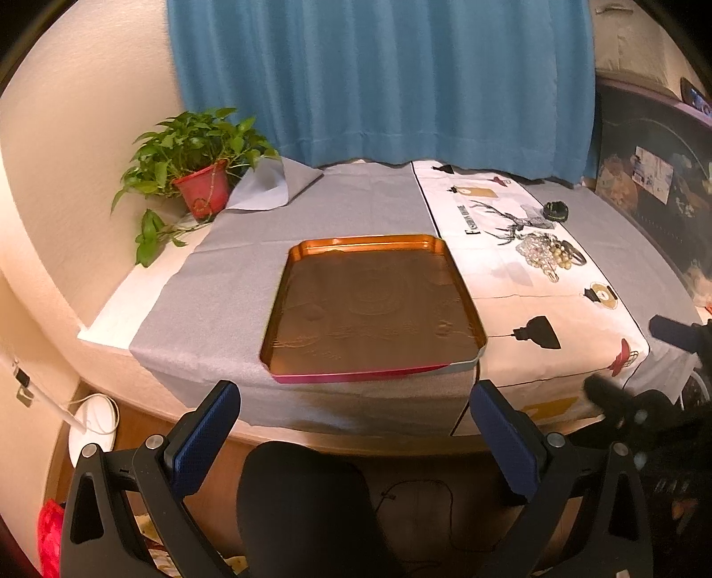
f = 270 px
I wonder if the spot at x=254, y=294 is further away from the camera than the spot at x=272, y=398. (Y/N)
Y

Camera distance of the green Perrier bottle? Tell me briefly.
There isn't a green Perrier bottle in this view.

How far off is the spot at x=251, y=283 from the empty copper tray seen at x=372, y=262? Tell me briefly.
approx 19.0 centimetres

Point to the potted plant.
x=198, y=171

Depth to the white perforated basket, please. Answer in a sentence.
I can't find the white perforated basket in this picture.

Give a pixel on the blue curtain, and its distance along the optical axis in centimetres.
x=378, y=80, 55.2 centimetres

